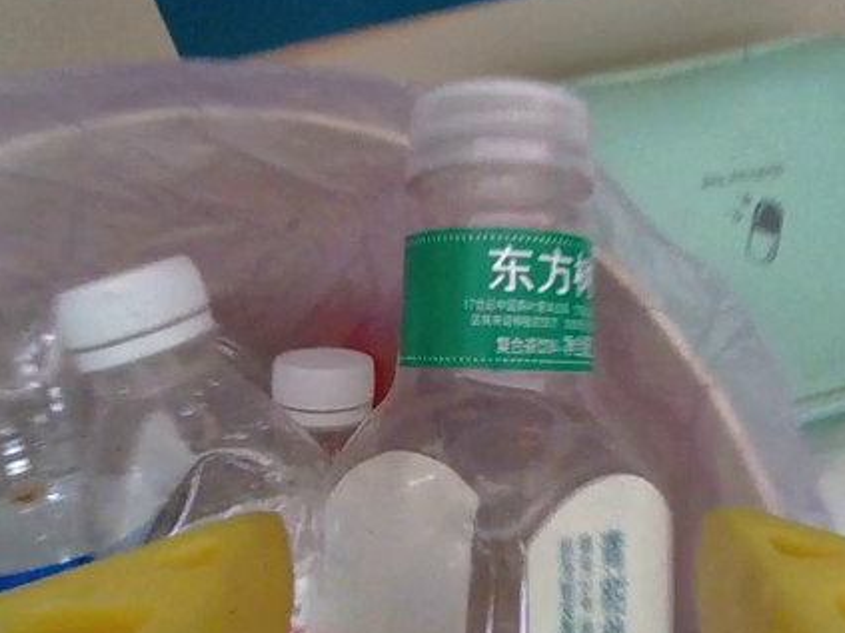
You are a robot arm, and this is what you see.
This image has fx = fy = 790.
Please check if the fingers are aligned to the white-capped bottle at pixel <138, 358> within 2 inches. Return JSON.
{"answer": false}
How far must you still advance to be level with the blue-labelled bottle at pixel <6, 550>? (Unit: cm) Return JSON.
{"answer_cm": 7}
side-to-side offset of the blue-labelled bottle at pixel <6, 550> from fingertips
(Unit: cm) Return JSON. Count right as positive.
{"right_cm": -12}
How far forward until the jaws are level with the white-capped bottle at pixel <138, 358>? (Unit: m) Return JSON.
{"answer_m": 0.09}
